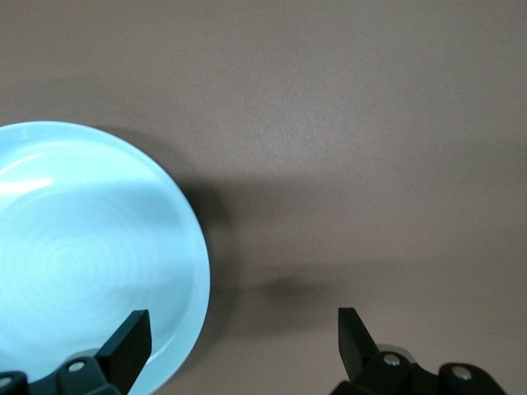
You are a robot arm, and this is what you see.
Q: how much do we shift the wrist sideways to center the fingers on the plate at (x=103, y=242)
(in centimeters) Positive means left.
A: 9.2
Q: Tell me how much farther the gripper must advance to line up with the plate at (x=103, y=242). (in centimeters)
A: 4.3
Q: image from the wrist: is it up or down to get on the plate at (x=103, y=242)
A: up
